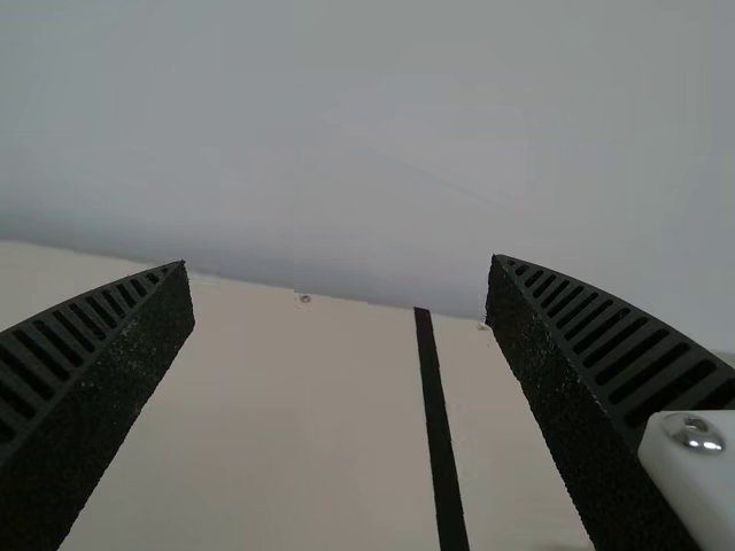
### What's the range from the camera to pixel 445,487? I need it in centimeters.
Its depth is about 41.1 cm.

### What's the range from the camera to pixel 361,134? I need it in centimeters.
That's 58.5 cm.

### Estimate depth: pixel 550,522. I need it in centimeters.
Approximately 39.9 cm.

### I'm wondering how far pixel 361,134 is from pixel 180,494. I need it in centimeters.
It's about 44.6 cm.

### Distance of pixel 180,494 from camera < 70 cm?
yes

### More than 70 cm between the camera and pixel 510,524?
no

